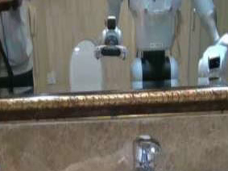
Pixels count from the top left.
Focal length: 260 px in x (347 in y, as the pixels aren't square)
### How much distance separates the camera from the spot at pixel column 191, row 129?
0.64 m

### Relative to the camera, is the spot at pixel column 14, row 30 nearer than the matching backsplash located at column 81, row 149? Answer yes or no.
No

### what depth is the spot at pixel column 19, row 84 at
1.64 m

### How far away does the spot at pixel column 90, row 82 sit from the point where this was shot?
2.52 m

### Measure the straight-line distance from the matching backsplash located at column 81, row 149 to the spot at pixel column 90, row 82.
1.89 m

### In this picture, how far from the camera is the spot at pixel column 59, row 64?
2.92 m

